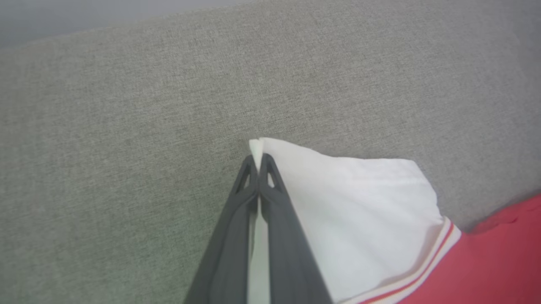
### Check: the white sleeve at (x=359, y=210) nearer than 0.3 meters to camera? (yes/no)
Yes.

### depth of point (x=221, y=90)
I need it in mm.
163 millimeters.

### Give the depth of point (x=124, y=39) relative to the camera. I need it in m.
0.166 meters.

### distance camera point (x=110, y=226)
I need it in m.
0.131 meters.

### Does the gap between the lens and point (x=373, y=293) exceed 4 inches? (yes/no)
Yes.

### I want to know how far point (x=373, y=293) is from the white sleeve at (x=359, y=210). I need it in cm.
5.5 centimeters.

